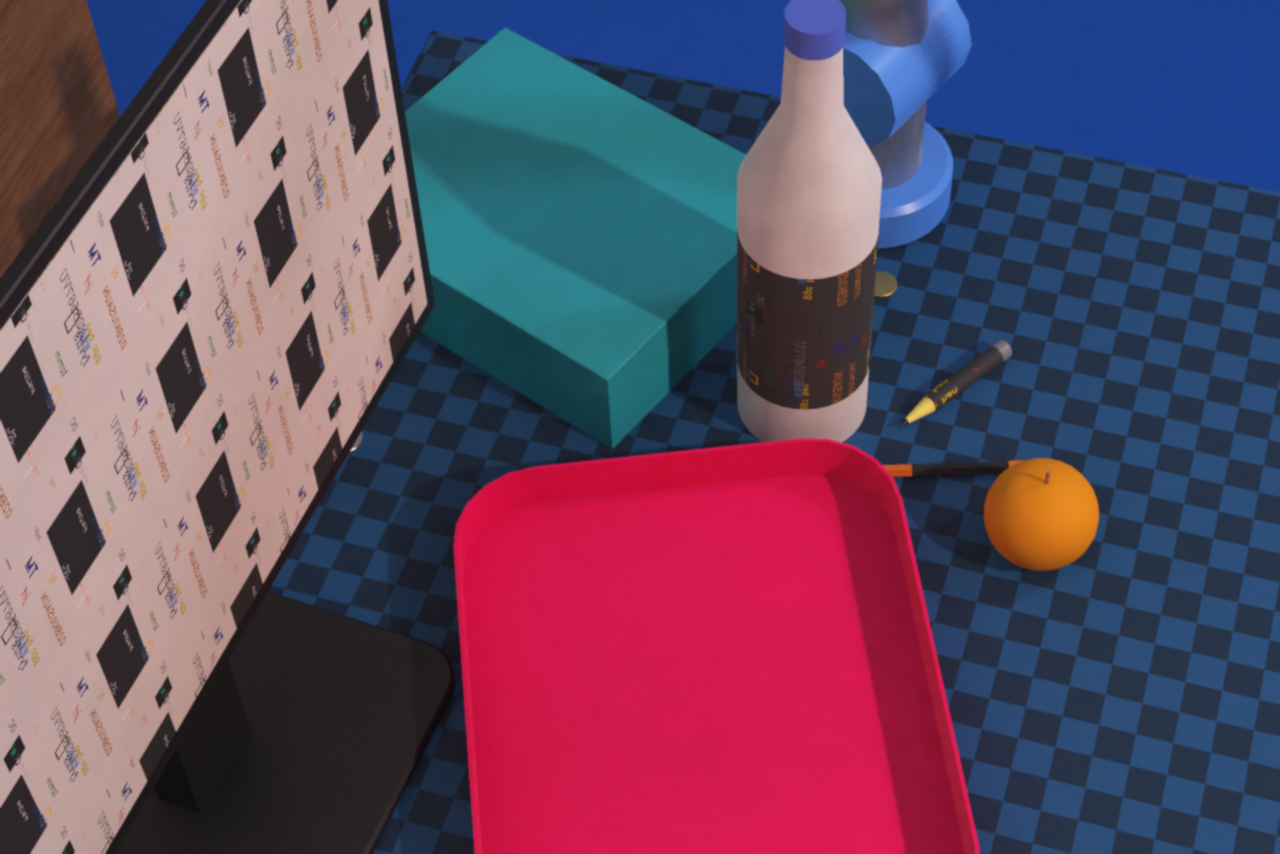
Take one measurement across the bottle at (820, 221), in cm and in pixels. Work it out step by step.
Actual size: about 7.4 cm
Endpoints: (737, 221), (878, 221)
Size in the image = 878 - 737 = 141 px
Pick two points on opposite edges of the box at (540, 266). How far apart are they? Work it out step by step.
Actual size: about 20.0 cm
Endpoints: (479, 367), (642, 100)
Size in the image = sqrt((642 - 479)^2 + (367 - 100)^2) = 313 px
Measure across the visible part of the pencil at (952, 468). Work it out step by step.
Actual size: about 6.8 cm
Endpoints: (888, 471), (1008, 467)
Size in the image = sqrt((1008 - 888)^2 + (471 - 467)^2) = 120 px
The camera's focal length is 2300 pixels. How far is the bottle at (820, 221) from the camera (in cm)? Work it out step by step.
Distance = focal length * actual size / size in the image = 2300 * 7.4 / 141 = 120.7 cm
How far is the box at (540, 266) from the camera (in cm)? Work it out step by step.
Distance = focal length * actual size / size in the image = 2300 * 20.0 / 313 = 147.0 cm
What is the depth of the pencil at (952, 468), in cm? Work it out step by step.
Distance = focal length * actual size / size in the image = 2300 * 6.8 / 120 = 130.3 cm
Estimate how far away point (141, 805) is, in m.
1.088
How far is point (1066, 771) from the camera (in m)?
1.194
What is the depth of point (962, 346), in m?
1.375
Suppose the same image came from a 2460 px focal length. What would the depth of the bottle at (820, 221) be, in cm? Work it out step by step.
Distance = focal length * actual size / size in the image = 2460 * 7.4 / 141 = 129.1 cm
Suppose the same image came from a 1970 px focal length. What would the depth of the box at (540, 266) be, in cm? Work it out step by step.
Distance = focal length * actual size / size in the image = 1970 * 20.0 / 313 = 125.9 cm
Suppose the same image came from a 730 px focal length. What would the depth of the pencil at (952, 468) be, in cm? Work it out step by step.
Distance = focal length * actual size / size in the image = 730 * 6.8 / 120 = 41.4 cm
